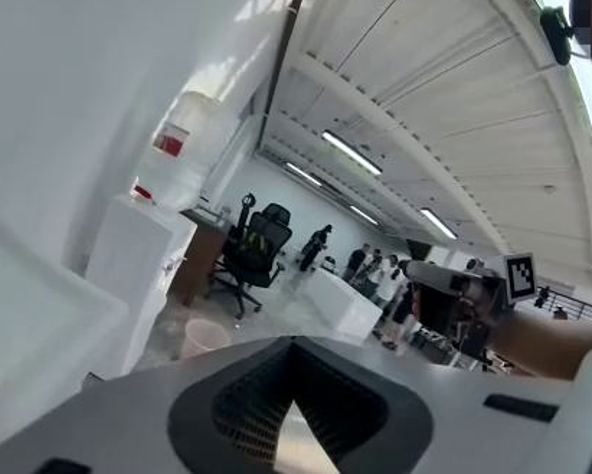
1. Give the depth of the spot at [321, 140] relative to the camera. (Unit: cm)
The camera is 412.4 centimeters from the spot at [321, 140].
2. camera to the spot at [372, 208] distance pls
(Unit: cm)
Estimated at 516.7 centimeters.
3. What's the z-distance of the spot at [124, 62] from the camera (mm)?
About 481 millimeters from the camera.
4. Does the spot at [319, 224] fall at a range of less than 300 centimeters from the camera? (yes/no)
no
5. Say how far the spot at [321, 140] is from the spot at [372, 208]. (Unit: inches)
About 82.4 inches.
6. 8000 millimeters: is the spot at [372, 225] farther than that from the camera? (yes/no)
no
